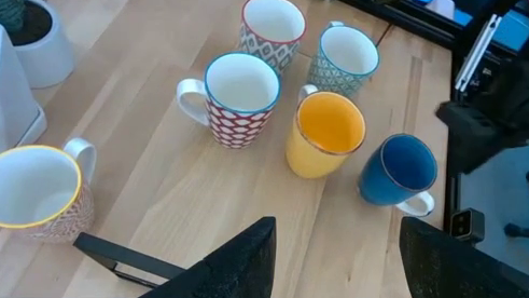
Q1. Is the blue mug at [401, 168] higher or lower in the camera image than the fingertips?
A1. In the camera image, the blue mug at [401, 168] appears higher than the fingertips.

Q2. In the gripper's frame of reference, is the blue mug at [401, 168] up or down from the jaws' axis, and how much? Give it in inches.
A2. Go 4.2 in down.

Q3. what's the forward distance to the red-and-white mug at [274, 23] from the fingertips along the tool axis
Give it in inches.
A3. 16.6 in from the fingertips.

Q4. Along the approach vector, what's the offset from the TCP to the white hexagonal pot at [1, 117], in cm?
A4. Around 25.8 cm forward.

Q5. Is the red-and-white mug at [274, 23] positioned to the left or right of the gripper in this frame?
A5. left

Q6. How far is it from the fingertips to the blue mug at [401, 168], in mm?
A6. 383 mm from the fingertips.

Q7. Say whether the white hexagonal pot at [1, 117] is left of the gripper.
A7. yes

